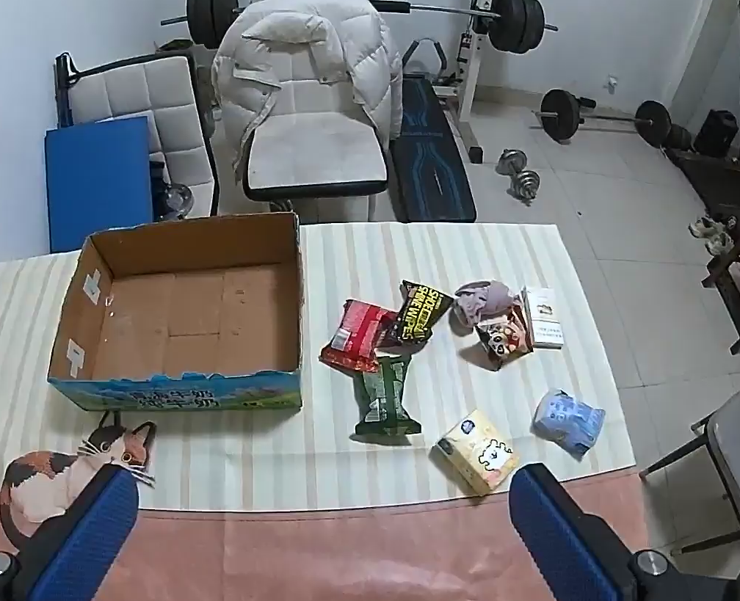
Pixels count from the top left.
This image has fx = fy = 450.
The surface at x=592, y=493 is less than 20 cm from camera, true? No.
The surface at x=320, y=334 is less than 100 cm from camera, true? Yes.
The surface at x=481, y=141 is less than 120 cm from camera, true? No.
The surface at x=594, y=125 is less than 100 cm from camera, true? No.
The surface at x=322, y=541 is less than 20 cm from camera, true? No.
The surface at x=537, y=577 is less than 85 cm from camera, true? Yes.
